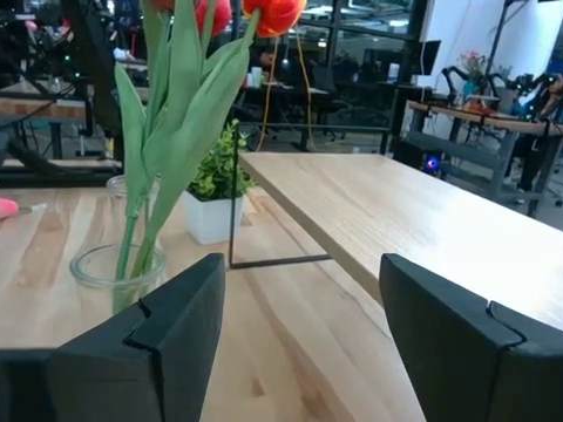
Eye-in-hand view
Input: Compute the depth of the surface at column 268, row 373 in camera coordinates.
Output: I'd say 32.3 centimeters.
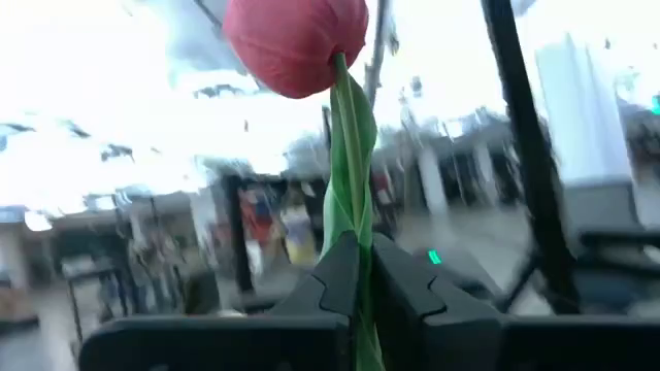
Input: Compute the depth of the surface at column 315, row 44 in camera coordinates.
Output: I'd say 11.0 centimeters.
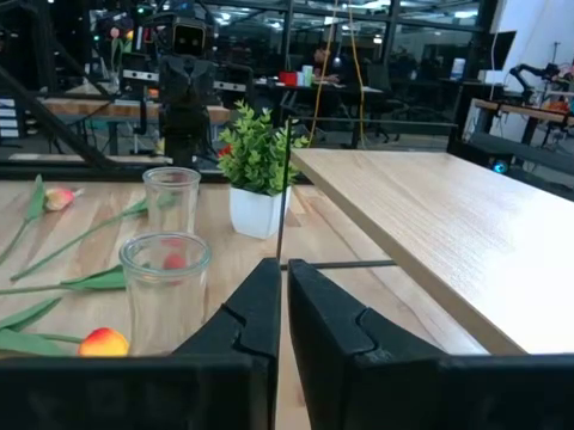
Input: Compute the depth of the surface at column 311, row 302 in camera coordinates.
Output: I'd say 8.1 centimeters.
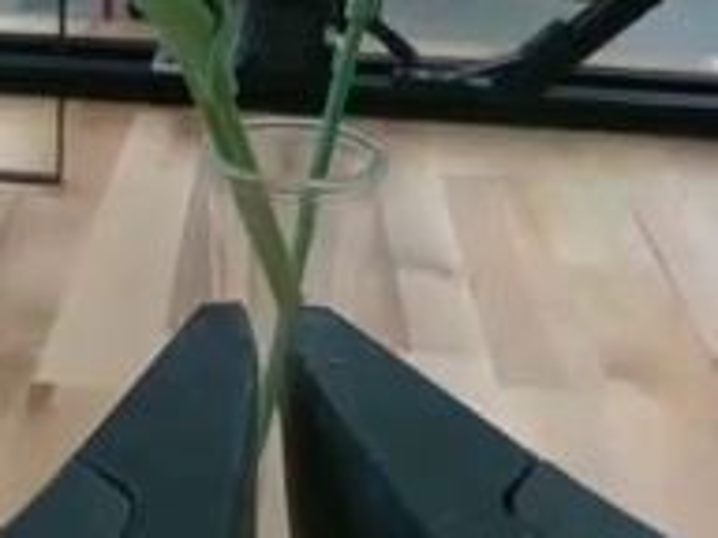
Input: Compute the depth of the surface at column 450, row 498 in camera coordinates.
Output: I'd say 7.2 centimeters.
